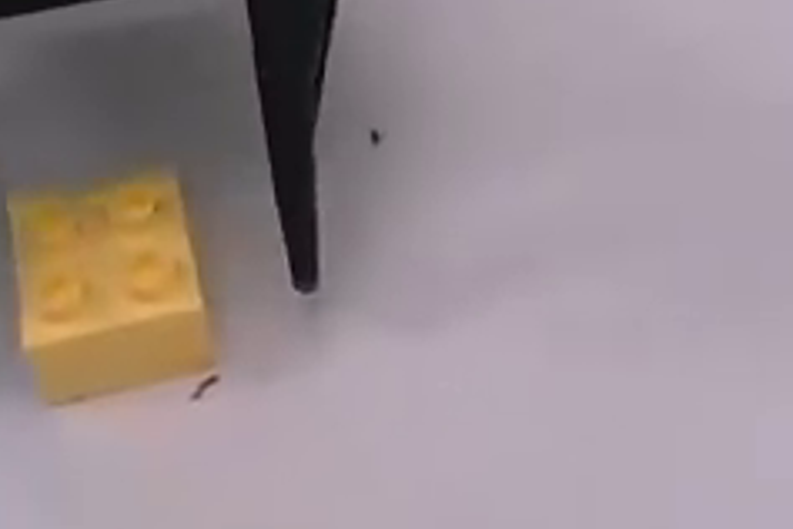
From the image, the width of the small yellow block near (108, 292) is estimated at 3 centimeters.
